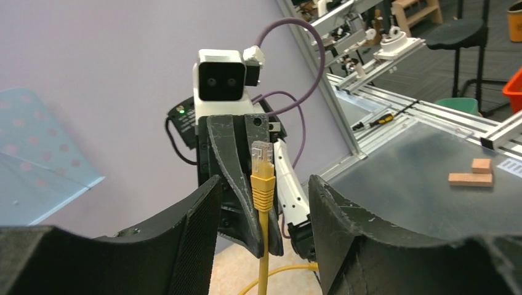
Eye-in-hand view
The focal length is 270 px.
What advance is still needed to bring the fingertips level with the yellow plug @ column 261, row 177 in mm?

7 mm.

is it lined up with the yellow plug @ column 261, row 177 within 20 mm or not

Yes.

